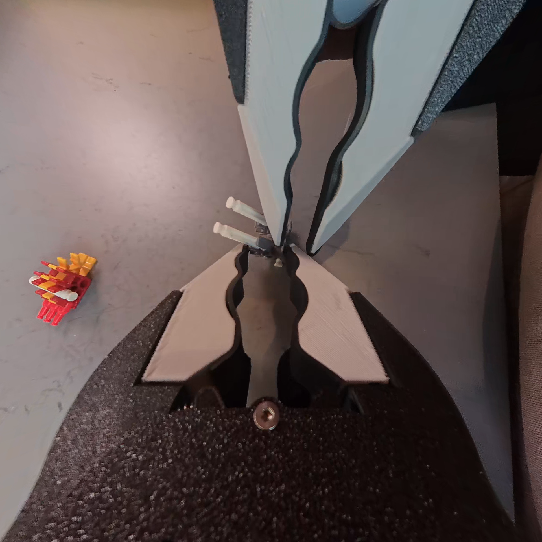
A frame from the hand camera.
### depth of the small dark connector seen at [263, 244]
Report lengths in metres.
Approximately 0.134m

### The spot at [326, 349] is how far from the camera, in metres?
Approximately 0.072m

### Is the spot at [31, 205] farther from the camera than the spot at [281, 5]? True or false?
True

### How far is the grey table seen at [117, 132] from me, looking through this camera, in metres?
Approximately 0.206m

